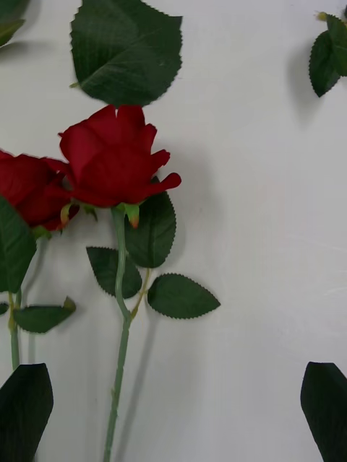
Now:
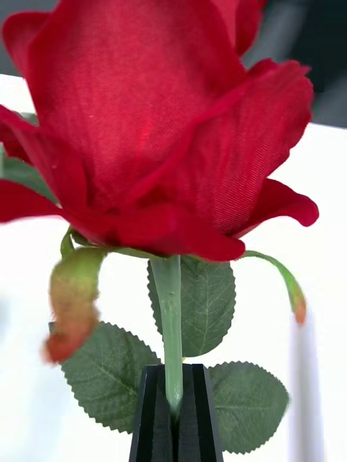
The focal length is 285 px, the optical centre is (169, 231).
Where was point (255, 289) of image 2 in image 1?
out of view
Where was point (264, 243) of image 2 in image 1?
out of view
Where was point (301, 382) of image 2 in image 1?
out of view
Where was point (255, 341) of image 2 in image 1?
out of view
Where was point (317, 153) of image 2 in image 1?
out of view
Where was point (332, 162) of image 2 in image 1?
out of view
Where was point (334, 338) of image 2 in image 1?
out of view
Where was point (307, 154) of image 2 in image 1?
out of view
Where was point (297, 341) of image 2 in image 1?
out of view
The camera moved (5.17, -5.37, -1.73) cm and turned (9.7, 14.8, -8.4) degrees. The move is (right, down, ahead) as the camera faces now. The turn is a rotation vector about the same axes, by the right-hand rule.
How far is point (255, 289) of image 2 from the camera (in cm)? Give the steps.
Match in image 1: out of view, so can't triangulate
Depth ~ 27.6 cm
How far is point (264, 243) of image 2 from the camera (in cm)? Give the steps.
Match in image 1: out of view, so can't triangulate
Depth ~ 28.9 cm
